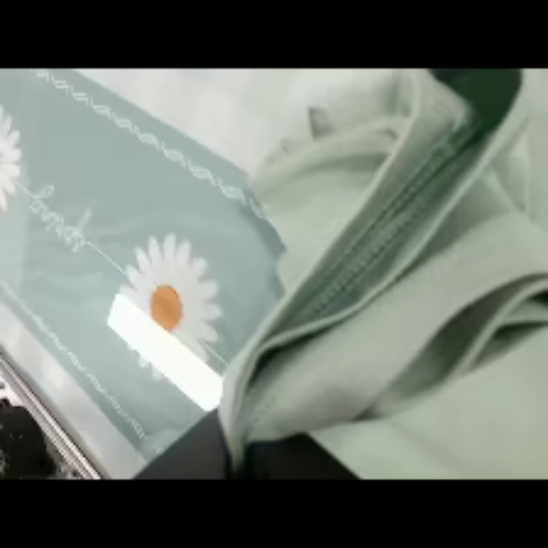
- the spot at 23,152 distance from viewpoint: 616 millimeters
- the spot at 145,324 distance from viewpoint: 503 millimeters
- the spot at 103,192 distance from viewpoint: 528 millimeters
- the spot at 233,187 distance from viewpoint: 425 millimeters
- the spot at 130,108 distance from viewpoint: 495 millimeters
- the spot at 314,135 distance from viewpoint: 379 millimeters
